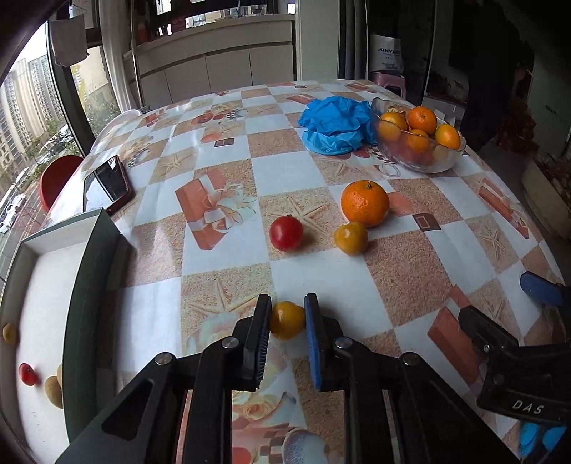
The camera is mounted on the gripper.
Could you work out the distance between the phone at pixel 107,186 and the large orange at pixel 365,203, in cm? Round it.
30
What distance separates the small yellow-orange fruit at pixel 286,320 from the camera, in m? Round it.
0.10
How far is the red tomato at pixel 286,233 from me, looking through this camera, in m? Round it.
0.14
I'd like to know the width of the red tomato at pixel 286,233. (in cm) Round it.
2
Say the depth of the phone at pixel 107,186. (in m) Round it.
0.21
